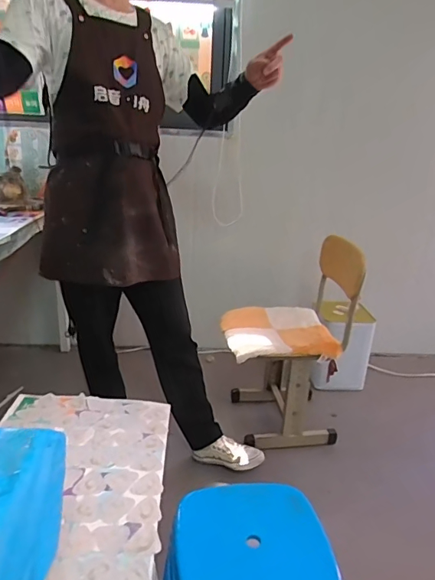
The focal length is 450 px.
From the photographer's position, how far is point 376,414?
1.870 m

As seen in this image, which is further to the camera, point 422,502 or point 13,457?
point 422,502

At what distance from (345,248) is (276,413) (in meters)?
0.755

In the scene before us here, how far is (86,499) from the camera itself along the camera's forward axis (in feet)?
2.766

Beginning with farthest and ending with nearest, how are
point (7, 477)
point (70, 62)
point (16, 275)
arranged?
point (16, 275), point (70, 62), point (7, 477)

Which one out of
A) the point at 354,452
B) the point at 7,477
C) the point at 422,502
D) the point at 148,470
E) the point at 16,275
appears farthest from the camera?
the point at 16,275

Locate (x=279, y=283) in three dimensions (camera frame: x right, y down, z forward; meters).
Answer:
(0.283, -0.030, 2.034)

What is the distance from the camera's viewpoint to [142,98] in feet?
4.010

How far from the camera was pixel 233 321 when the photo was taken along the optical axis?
5.588ft

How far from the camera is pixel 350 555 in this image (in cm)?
153.0

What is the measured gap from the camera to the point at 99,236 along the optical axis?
48.53 inches

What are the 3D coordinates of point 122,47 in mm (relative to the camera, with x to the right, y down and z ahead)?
(-246, -627, 1157)

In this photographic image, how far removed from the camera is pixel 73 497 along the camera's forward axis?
84.3 cm

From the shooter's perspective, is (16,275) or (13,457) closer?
(13,457)

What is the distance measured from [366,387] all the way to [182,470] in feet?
2.911

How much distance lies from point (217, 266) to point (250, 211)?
0.305 m

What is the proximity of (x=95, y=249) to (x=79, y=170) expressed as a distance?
216mm

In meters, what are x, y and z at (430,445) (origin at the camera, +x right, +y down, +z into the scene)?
(0.802, 0.586, 1.687)

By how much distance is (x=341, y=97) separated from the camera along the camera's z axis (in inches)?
75.16

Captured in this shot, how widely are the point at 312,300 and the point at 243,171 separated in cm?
64.9

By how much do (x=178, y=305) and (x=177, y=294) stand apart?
1.57 inches

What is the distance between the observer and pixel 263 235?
1996 mm

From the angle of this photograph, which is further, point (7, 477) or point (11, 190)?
point (11, 190)
